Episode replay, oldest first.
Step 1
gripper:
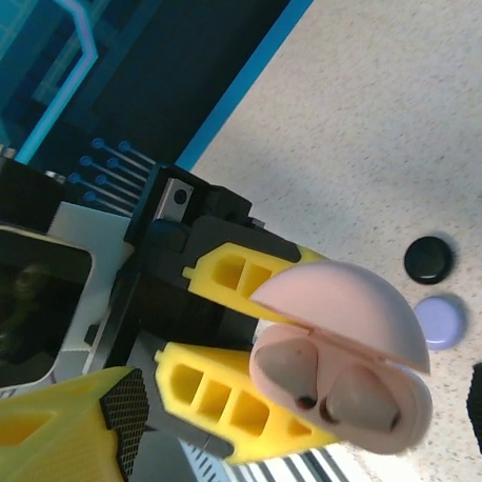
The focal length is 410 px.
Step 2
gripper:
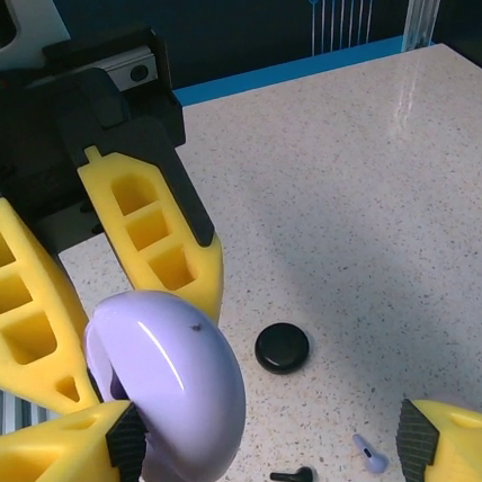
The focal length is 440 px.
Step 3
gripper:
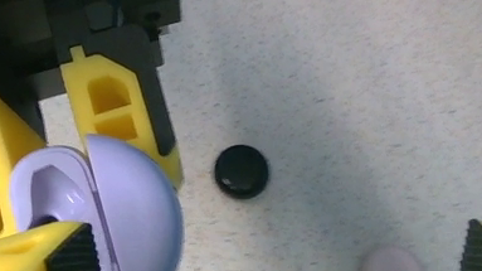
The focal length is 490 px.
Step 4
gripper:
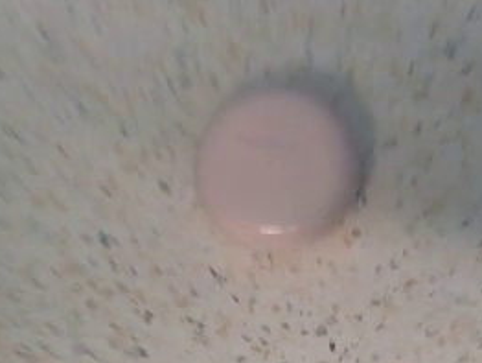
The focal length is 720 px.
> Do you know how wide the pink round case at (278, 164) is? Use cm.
approx. 4.9 centimeters
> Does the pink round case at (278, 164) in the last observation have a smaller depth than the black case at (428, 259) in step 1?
yep
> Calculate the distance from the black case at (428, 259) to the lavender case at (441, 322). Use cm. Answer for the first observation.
approx. 6.2 centimeters
